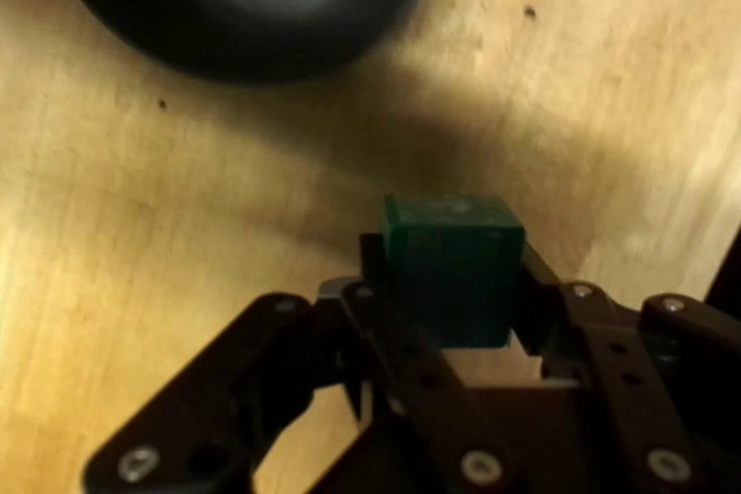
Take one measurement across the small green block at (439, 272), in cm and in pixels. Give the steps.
Physical size ~ 3.7 cm
Opposite edges: (387, 272), (519, 272)
Size in pixels = 519 - 387 = 132 px
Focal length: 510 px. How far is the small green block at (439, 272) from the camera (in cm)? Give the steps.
Depth = focal length * physical size / size in pixels = 510 * 3.7 / 132 = 14.3 cm
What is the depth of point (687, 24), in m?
0.268
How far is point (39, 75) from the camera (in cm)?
28.2
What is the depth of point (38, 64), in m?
0.281
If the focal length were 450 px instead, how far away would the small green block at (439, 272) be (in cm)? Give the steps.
Depth = focal length * physical size / size in pixels = 450 * 3.7 / 132 = 12.6 cm
